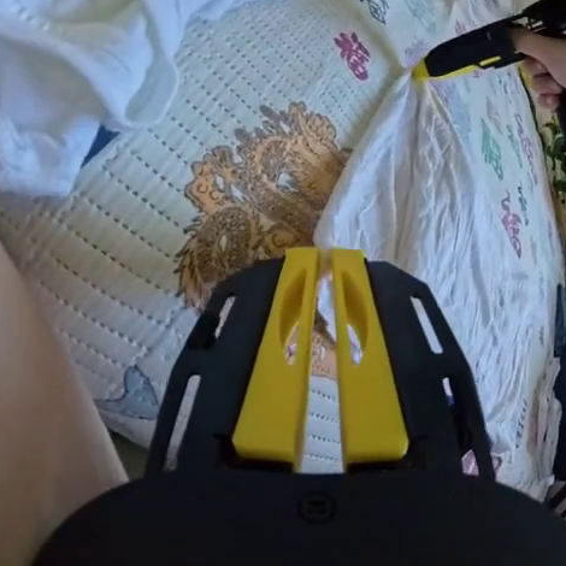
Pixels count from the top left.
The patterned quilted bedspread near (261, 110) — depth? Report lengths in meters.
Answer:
0.262 m
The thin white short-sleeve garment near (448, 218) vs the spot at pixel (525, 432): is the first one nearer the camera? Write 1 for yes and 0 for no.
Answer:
1
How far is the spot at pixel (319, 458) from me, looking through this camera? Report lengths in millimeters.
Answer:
291 mm
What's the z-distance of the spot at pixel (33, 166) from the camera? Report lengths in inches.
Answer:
5.7 in
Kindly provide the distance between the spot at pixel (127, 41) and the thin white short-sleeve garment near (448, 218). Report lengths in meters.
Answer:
0.469 m
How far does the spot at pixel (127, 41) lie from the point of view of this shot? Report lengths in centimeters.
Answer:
13.4 cm
